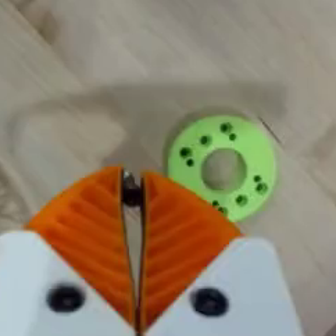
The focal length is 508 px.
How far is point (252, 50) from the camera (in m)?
0.42
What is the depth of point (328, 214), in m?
0.44
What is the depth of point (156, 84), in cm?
41.9
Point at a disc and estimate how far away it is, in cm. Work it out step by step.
Pixel: (221, 168)
Endpoints: (184, 130), (271, 192)
Size in the image = √((271 - 184)² + (192 - 130)²) = 107 px
Physical size ≈ 8.8 cm
Distance = focal length × physical size / size in the image = 508 × 8.8 / 107 = 41.8 cm
